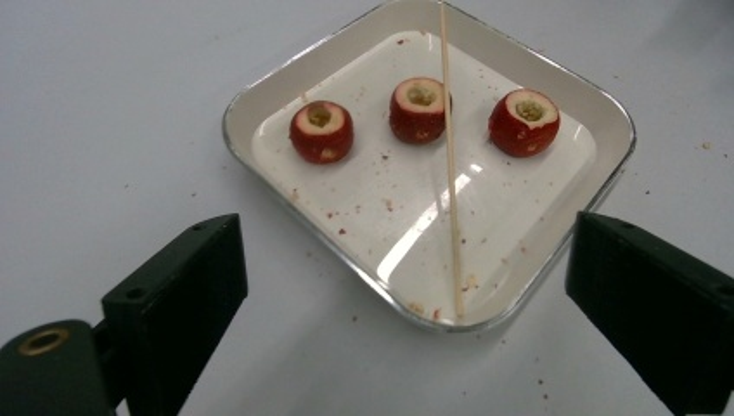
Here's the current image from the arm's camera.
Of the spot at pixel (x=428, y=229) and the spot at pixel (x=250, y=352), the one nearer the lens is the spot at pixel (x=250, y=352).
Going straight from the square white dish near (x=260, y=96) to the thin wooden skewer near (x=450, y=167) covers 9.8 cm.
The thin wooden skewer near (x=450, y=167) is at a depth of 17.6 cm.
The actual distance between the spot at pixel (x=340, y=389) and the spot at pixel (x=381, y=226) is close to 6.5 cm.
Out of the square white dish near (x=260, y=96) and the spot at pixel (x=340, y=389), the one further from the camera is the square white dish near (x=260, y=96).
